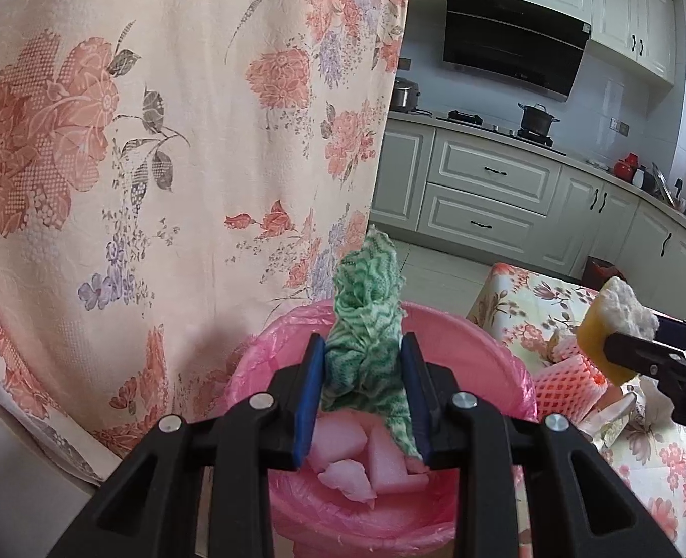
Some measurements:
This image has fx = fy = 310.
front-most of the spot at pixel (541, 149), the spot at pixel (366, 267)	spot at pixel (366, 267)
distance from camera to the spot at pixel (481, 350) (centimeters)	26.6
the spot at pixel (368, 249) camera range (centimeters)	12.3
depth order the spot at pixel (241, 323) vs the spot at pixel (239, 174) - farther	spot at pixel (241, 323)
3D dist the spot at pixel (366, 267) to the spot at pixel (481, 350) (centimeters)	20.3
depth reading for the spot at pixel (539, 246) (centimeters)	155.4
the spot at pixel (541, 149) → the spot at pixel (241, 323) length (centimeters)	165.9
